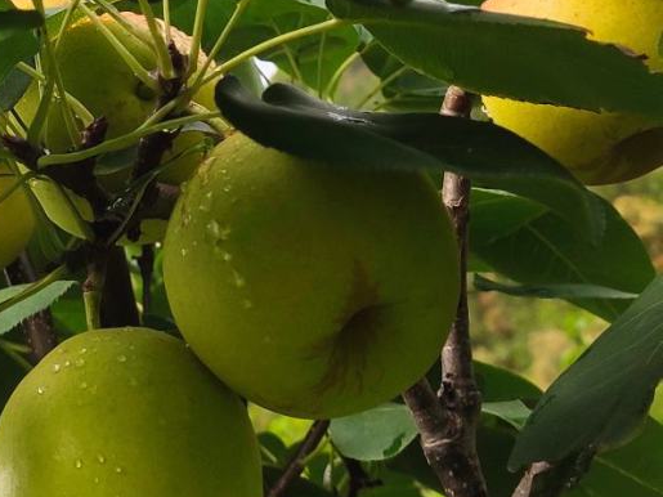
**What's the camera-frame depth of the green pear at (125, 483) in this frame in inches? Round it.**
19

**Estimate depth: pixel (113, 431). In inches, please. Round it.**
19

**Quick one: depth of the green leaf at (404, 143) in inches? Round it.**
18

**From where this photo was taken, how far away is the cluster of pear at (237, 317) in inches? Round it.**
19

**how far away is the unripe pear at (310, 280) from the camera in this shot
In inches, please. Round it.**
18

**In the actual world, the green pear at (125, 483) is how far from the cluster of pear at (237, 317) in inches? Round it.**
2

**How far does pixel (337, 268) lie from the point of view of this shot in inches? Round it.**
18

